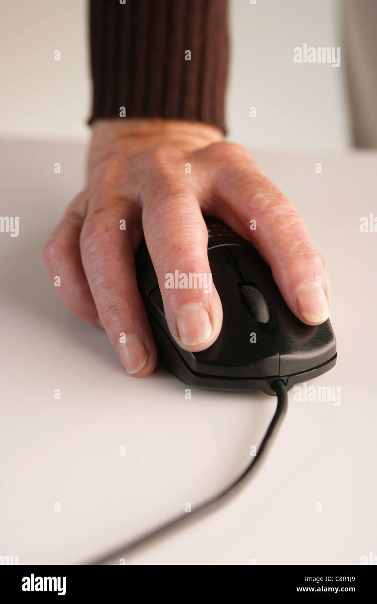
(1) The computer mouse near (243, 327) — depth? (in inches) Round it.
Solution: 10
(2) I'd like to know which is nearer the camera: the spot at (313, 499) or the spot at (291, 303).
Solution: spot at (313, 499)
(3) Can you tell how far the spot at (328, 228) is from the camera? (in inches) Round it.
Solution: 14
(4) Could you work out the distance between the spot at (328, 228) and the spot at (291, 303)? (in inches) Round it.
Solution: 5
